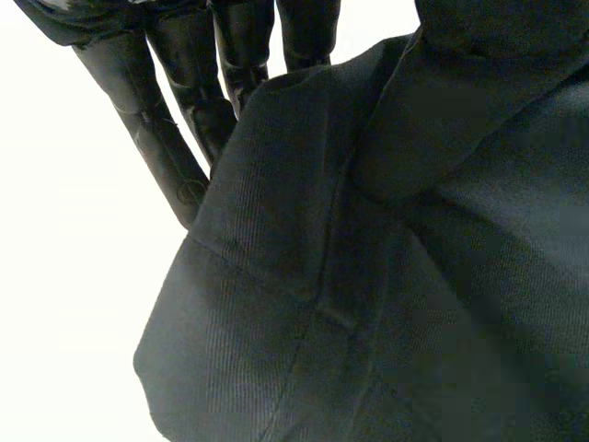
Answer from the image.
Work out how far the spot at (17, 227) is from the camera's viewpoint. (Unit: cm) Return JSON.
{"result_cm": 45.8}

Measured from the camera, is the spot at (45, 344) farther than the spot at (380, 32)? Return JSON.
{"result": false}

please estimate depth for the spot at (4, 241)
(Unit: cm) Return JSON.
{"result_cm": 45.4}

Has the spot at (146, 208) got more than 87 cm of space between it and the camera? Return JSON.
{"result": false}

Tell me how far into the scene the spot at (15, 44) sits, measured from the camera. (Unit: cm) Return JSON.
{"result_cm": 45.2}

